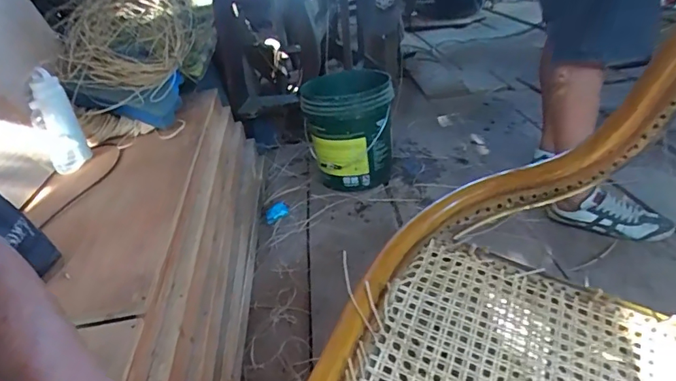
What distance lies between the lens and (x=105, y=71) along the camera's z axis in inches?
53.24

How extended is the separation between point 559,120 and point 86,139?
1244 millimetres

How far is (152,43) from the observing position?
145.6 centimetres

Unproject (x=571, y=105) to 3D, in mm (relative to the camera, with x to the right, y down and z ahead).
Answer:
(555, -203, 1128)

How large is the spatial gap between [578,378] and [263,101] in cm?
156.8

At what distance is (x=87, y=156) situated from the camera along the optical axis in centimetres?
127.9

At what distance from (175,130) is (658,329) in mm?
1202

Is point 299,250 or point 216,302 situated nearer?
point 216,302

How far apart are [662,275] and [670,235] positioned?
0.500 feet

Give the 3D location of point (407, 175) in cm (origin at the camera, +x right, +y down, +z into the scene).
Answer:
(23.6, -5.0, 161.3)

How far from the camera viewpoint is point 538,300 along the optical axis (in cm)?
49.8

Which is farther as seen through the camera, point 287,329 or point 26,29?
point 26,29

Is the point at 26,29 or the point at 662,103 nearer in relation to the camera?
the point at 662,103

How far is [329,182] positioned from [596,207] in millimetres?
809

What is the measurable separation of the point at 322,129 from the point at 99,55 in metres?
0.68

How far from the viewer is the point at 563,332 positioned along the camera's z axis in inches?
18.61

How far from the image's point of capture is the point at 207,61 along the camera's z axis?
1611 millimetres

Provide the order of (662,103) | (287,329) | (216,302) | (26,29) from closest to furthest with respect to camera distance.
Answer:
1. (662,103)
2. (216,302)
3. (287,329)
4. (26,29)

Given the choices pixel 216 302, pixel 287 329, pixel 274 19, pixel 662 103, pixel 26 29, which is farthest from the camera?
pixel 274 19

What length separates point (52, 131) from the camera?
118.4cm

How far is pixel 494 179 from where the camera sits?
0.56m

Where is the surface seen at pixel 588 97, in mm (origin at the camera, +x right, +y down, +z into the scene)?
(564, -210, 1072)

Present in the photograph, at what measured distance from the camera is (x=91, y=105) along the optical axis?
135.6 cm
